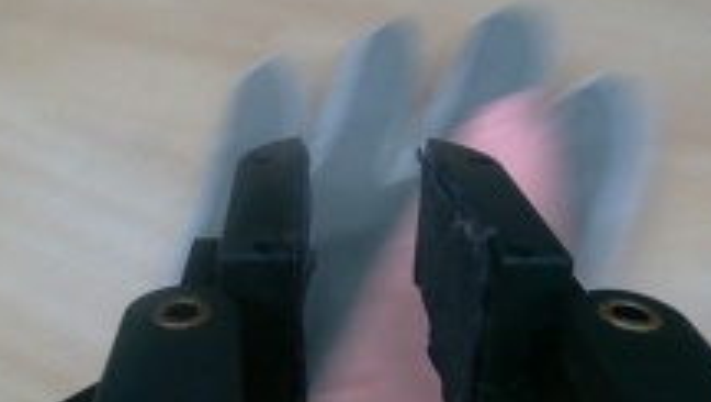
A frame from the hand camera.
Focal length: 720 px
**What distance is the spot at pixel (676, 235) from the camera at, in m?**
about 0.207 m

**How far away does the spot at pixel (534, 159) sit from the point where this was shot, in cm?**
about 21.0 cm

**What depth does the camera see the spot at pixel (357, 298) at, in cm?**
about 19.1 cm

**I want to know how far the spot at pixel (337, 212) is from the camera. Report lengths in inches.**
about 8.0 in

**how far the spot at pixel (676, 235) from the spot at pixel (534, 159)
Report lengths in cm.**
about 4.3 cm

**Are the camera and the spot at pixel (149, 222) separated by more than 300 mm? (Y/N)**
N

